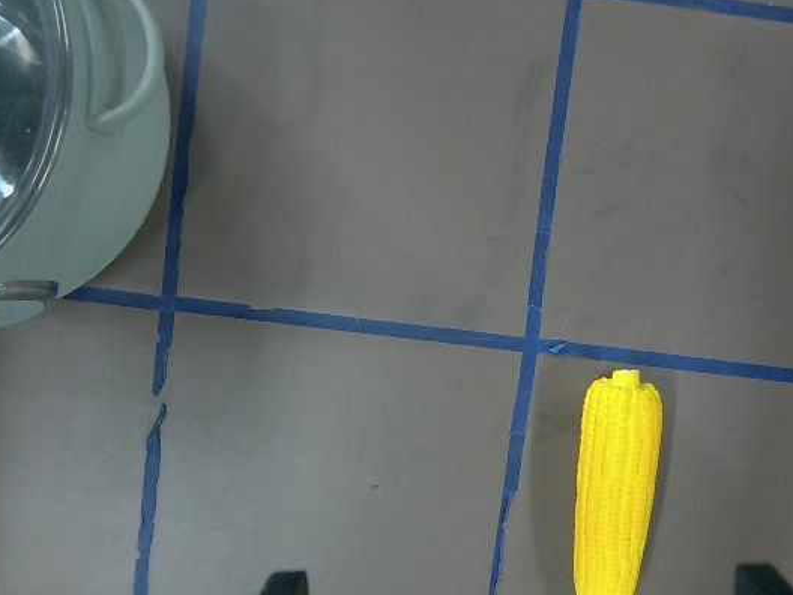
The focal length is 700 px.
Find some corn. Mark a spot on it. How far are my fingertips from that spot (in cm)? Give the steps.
Where the fingertips would meet: pixel (517, 584), depth ≈ 16.0 cm
Corn: pixel (621, 436), depth ≈ 43.2 cm
Ahead = object depth - fingertip depth = 43.2 - 16.0 = 27.2 cm
Right of the fingertips ≈ 8.5 cm
Down from the fingertips ≈ 0.6 cm
Straight-line distance = sqrt(ahead^2 + right^2 + down^2) = sqrt(27.2^2 + 8.5^2 + 0.6^2) = 28.5 cm
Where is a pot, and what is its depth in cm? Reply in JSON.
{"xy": [74, 71], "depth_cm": 32.6}
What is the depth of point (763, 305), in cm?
47.1
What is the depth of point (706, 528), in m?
0.483
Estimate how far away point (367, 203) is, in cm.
46.0
